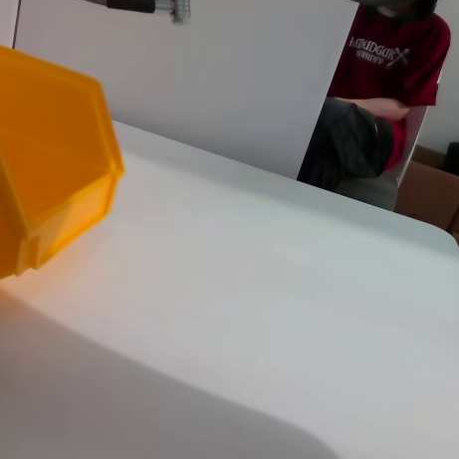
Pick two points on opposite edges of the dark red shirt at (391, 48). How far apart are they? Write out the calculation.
True size ~ 26.4 cm
Edges: (385, 97), (395, 20)
Size in pixels = sqrt((395 - 385)**2 + (97 - 20)**2) = 78 px
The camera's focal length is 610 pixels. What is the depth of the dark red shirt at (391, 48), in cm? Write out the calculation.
Distance = focal length * true size / size in pixels = 610 * 26.4 / 78 = 206.5 cm
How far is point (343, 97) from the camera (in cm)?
227.9
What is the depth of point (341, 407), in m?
0.382
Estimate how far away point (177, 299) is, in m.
0.442
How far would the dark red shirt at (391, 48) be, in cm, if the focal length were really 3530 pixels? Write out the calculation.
Distance = focal length * true size / size in pixels = 3530 * 26.4 / 78 = 1194.8 cm
